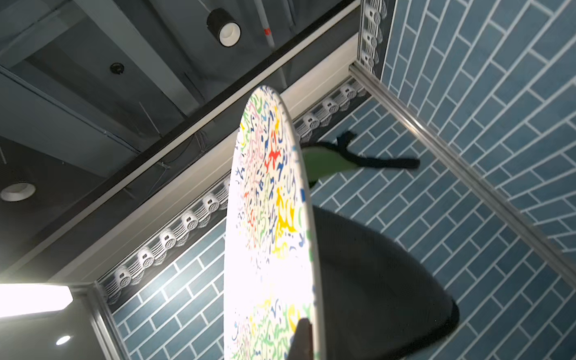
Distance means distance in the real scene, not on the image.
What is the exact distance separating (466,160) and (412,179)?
0.483 ft

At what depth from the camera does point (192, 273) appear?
76.9 cm

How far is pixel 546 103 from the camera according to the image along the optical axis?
438mm

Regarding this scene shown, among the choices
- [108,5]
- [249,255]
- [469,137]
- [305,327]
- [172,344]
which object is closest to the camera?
[305,327]

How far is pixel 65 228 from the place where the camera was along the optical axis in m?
1.838

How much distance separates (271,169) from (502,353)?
79.7cm

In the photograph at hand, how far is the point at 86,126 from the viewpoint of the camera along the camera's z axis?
5.899 ft

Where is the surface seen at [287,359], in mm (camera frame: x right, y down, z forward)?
(0, 45, 75)

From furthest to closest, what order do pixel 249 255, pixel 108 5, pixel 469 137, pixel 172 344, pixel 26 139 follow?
pixel 26 139
pixel 108 5
pixel 172 344
pixel 469 137
pixel 249 255

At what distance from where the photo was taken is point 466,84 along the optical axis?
0.557m

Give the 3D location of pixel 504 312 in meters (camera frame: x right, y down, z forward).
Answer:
(0.537, 0.304, 0.639)

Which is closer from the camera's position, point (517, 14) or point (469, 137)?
point (517, 14)

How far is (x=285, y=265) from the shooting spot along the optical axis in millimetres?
129

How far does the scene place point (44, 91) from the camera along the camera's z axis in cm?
159.3

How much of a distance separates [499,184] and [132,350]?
101.0 centimetres

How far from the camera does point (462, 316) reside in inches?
25.66

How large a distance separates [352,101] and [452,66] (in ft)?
1.056

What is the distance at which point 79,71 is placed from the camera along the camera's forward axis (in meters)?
1.652

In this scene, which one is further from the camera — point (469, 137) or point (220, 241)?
point (220, 241)

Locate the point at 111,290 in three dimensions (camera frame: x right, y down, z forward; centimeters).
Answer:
(-47.2, 27.7, 80.2)

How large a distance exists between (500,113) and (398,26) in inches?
11.40

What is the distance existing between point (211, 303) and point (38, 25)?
1470 millimetres

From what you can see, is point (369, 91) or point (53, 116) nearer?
point (369, 91)
